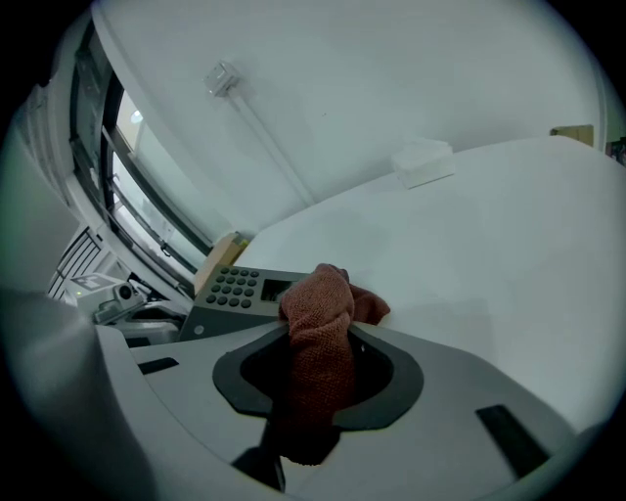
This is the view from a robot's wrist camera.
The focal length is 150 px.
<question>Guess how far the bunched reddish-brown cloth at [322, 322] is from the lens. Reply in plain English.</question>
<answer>From the lens, the bunched reddish-brown cloth at [322, 322] is about 3.2 in away.</answer>
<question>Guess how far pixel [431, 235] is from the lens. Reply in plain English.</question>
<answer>From the lens, pixel [431, 235] is about 6.2 in away.</answer>
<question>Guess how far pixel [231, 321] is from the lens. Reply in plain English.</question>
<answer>From the lens, pixel [231, 321] is about 4.8 in away.</answer>
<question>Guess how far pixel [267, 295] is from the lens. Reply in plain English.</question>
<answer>From the lens, pixel [267, 295] is about 6.1 in away.</answer>
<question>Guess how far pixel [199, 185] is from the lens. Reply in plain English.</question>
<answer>From the lens, pixel [199, 185] is about 19.0 in away.</answer>
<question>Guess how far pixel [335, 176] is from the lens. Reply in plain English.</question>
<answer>From the lens, pixel [335, 176] is about 17.0 in away.</answer>
